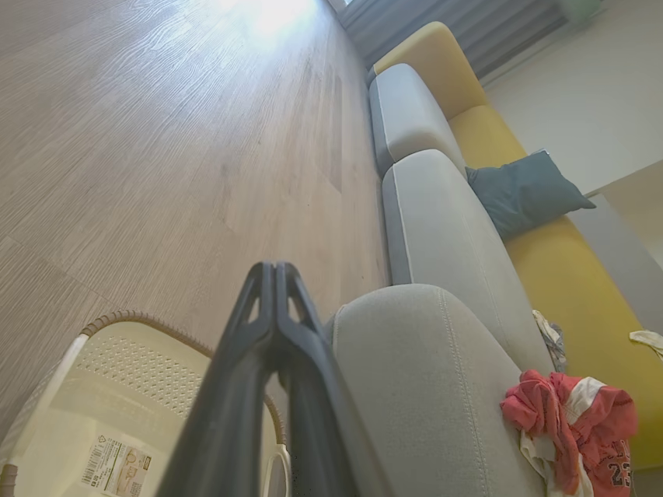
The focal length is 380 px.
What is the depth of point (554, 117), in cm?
247.5
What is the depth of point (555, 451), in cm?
50.6
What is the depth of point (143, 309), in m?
0.579
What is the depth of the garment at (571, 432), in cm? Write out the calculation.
Actual size ≈ 19.2 cm
Edges: (500, 403), (629, 457)
Size in pixels = √((629 − 500)² + (457 − 403)²) = 140 px
Depth = focal length × actual size / size in pixels = 380 × 19.2 / 140 = 52.1 cm
